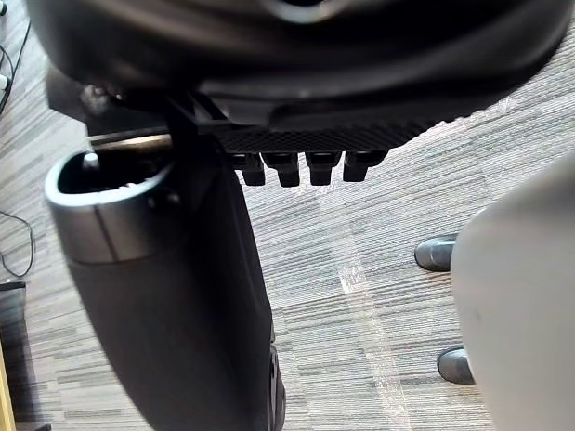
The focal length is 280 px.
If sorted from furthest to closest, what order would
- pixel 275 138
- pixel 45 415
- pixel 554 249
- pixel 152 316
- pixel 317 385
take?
1. pixel 45 415
2. pixel 317 385
3. pixel 554 249
4. pixel 275 138
5. pixel 152 316

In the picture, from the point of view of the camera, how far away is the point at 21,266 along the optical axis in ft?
3.597

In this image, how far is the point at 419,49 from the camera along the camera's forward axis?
0.043 meters

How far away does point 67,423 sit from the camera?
95.9 centimetres

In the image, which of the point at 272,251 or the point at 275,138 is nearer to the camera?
the point at 275,138

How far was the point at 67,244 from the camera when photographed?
45 millimetres

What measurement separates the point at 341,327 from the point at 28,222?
123.1cm

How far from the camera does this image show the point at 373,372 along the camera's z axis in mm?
563

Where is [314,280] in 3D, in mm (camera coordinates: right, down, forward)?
(60, 145, 622)

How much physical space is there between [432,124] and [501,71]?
17mm

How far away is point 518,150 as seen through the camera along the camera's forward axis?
0.482 m

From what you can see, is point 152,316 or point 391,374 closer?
point 152,316

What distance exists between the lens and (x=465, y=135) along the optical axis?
0.516 meters

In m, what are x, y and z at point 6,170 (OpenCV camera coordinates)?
(-1.166, -0.187, 1.164)

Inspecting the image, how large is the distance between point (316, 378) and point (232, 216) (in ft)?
2.156

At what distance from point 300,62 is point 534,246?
223mm

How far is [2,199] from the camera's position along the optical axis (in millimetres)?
1169

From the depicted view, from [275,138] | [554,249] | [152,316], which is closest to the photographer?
[152,316]

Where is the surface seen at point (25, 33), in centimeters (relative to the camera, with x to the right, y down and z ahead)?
(-108.7, -75.4, 115.6)

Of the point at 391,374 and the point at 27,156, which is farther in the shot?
the point at 27,156

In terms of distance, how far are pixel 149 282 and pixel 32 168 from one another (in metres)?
1.429

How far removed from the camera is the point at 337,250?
0.604 m

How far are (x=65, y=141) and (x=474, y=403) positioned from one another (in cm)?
137.3
